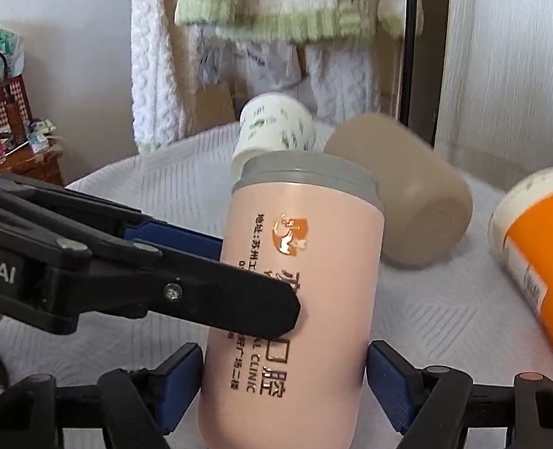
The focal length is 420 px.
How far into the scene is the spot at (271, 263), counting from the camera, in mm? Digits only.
121
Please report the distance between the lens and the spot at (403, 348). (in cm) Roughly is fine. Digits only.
22
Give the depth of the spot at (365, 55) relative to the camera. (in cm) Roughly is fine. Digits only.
95
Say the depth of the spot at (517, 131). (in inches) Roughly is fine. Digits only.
31
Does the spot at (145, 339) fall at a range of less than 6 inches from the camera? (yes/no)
No.
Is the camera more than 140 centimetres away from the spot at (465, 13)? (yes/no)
No.
